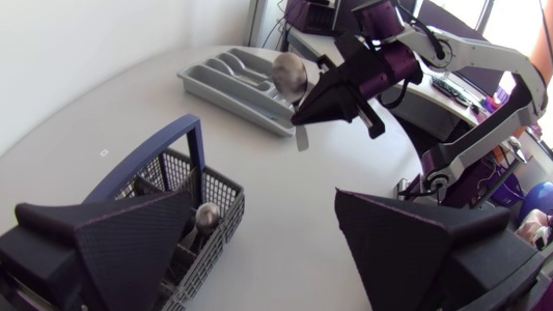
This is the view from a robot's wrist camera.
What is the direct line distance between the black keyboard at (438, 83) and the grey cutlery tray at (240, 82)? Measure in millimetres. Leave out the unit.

1413

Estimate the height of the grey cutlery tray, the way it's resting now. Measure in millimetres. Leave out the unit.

57

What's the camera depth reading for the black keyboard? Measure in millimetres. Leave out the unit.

1243

